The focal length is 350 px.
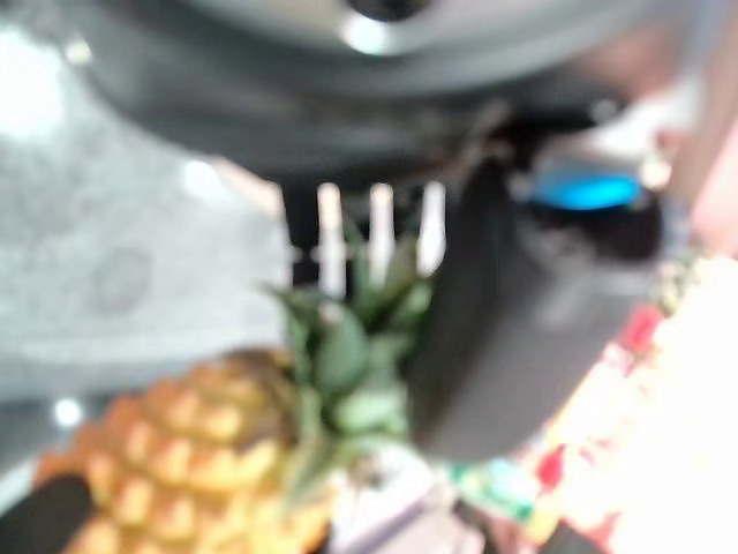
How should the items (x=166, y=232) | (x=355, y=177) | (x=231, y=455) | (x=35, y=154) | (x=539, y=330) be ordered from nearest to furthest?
1. (x=539, y=330)
2. (x=355, y=177)
3. (x=231, y=455)
4. (x=35, y=154)
5. (x=166, y=232)

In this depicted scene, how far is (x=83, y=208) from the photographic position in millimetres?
389

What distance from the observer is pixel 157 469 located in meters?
0.102

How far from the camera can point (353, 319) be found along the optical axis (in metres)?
0.108

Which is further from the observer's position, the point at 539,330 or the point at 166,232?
the point at 166,232

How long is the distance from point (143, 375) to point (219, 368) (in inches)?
21.28

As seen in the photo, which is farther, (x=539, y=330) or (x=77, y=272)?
(x=77, y=272)

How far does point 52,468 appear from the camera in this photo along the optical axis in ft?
0.328

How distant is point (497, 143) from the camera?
0.199ft

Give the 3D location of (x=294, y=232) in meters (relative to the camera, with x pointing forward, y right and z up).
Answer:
(0.121, -0.032, 0.020)

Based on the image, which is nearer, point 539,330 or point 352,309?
point 539,330

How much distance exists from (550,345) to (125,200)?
50.3 centimetres

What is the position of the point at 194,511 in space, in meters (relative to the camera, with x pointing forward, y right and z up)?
(0.098, -0.054, -0.062)

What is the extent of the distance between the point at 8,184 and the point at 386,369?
0.458 m

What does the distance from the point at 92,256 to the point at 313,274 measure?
442 mm

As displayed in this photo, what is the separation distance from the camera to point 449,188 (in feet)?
0.259

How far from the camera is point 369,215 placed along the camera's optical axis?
12.1cm

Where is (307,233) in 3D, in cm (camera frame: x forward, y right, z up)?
(12.2, -2.8, 2.0)

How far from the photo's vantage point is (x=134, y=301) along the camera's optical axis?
480mm

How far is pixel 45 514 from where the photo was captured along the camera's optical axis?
8.3 centimetres

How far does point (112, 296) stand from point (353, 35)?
547 millimetres

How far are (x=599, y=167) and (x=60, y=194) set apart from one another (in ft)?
1.644

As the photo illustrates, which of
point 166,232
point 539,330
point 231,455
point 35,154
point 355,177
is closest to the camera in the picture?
point 539,330
